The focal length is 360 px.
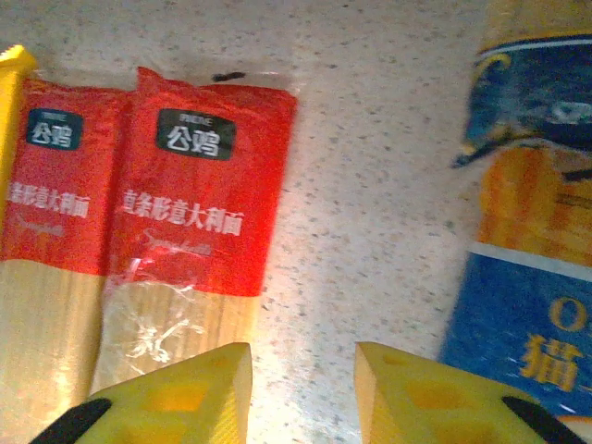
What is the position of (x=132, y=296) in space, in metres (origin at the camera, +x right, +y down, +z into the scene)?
(-0.083, 0.036, 0.181)

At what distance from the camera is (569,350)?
12.5 centimetres

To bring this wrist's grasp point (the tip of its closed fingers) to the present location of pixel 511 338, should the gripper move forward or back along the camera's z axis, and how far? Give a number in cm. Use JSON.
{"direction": "forward", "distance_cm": 4.2}

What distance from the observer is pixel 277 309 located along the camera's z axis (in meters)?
0.196

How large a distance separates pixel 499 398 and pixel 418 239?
122 millimetres

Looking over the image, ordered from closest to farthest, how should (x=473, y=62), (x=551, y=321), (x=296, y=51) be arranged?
(x=551, y=321) → (x=473, y=62) → (x=296, y=51)

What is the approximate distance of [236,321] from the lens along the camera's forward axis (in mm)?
182

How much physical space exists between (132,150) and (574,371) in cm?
20.8

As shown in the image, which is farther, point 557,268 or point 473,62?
point 473,62

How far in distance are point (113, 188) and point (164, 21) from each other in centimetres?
10.5

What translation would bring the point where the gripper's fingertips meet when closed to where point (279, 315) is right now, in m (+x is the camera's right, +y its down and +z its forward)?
(-0.011, 0.014, 0.102)

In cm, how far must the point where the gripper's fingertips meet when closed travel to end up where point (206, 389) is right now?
3.2

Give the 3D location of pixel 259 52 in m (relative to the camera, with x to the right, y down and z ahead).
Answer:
(-0.021, -0.096, 0.199)

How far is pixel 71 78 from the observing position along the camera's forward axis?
230 millimetres

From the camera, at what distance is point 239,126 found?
0.174 m

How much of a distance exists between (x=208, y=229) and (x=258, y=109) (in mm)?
63

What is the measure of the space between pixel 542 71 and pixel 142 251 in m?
0.172

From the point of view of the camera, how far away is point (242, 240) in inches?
7.00

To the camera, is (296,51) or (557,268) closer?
(557,268)

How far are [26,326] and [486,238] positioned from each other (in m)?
0.242

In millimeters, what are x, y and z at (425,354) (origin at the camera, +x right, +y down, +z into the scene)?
(63, 64, 177)

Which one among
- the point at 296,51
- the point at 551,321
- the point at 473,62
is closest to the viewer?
the point at 551,321

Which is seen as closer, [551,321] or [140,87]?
[551,321]

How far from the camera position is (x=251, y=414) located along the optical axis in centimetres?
19.9

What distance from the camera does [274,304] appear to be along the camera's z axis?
19.6cm

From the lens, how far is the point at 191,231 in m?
0.175

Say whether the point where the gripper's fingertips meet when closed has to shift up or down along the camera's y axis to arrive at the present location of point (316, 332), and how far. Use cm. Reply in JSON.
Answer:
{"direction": "down", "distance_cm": 2.2}
